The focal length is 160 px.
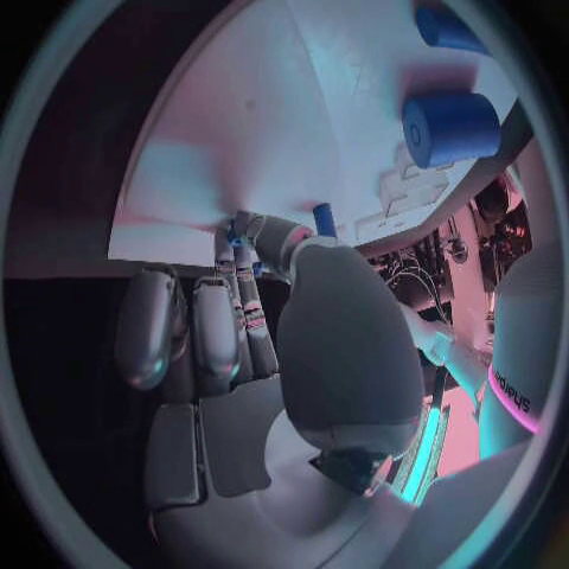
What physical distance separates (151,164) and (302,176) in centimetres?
10.3

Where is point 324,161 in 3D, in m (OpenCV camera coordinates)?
(0.031, -0.070, 0.099)

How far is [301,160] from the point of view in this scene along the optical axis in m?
0.10

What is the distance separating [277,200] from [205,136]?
0.08 metres

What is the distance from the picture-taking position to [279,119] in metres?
0.07

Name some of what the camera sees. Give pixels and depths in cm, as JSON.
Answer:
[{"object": "peg", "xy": [323, 218], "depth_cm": 12.7}]

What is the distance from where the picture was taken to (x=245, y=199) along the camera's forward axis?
124 mm

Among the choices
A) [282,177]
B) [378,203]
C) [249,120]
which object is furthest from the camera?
[378,203]

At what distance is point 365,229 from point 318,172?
0.520ft

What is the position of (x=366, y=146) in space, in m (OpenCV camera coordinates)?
(0.059, -0.076, 0.086)

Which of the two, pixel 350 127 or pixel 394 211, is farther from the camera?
pixel 394 211

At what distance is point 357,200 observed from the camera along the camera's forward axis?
156mm

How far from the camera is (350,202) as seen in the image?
158 mm

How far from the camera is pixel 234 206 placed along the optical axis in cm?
12.9

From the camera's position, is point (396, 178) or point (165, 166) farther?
point (396, 178)

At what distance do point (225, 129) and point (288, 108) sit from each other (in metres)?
0.03

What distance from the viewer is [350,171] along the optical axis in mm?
111

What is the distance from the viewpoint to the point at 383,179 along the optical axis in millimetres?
122
